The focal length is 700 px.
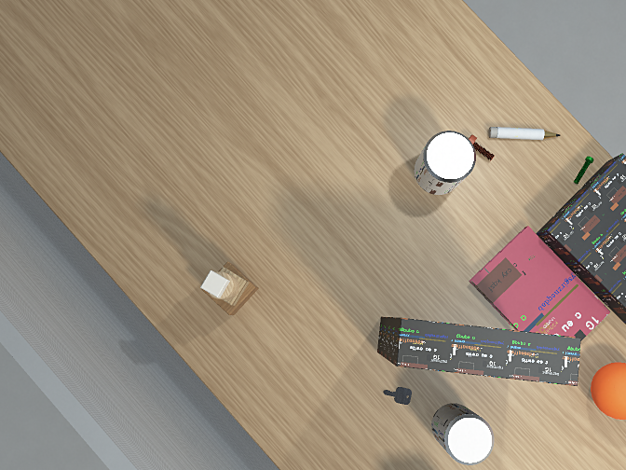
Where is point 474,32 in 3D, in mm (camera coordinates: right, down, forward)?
(256, -321, 1101)

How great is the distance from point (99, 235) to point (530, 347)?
2.145ft

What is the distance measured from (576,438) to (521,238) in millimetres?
309

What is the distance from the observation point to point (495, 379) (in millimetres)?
1040

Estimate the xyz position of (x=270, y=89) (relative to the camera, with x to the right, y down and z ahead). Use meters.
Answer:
(-0.066, -0.227, 1.096)

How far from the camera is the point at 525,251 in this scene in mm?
1042

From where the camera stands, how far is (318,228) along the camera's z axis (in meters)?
1.070

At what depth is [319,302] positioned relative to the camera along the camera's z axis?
1057 millimetres

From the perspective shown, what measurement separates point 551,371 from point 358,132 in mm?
487

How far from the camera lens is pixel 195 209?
3.531ft

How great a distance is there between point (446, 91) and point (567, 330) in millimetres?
409

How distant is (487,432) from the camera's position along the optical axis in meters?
0.913

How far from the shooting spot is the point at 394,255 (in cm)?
106.3

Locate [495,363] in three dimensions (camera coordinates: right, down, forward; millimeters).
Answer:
(200, 141, 762)

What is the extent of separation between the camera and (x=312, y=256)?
3.495 ft

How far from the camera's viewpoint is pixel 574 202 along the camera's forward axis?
1008mm

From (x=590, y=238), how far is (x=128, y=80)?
73.7cm
